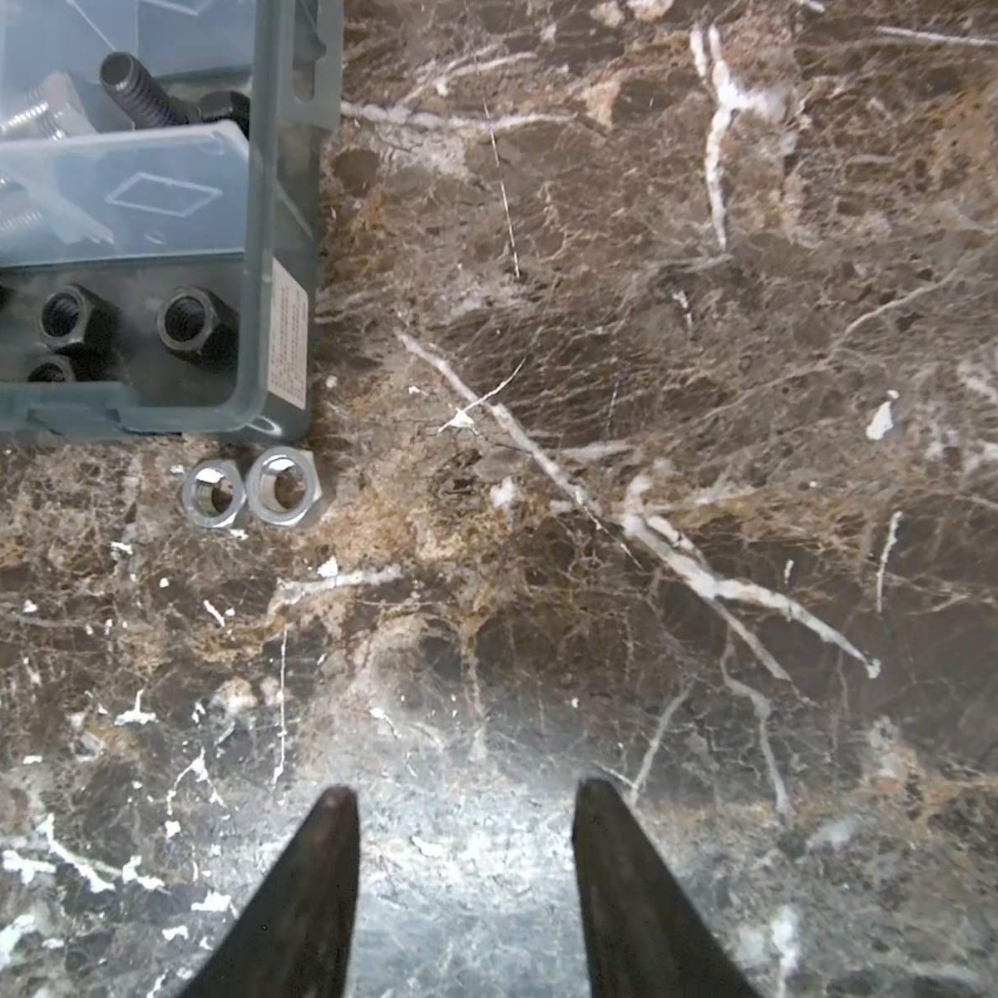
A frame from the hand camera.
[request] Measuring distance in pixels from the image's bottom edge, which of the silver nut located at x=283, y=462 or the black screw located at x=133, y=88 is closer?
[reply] the silver nut
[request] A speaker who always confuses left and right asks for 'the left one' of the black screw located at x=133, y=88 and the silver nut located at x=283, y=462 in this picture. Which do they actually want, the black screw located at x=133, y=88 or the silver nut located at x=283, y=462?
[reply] the silver nut
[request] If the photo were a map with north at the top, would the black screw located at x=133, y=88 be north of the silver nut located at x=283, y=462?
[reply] yes
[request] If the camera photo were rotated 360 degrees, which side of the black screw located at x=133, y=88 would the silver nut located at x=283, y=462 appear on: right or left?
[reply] right
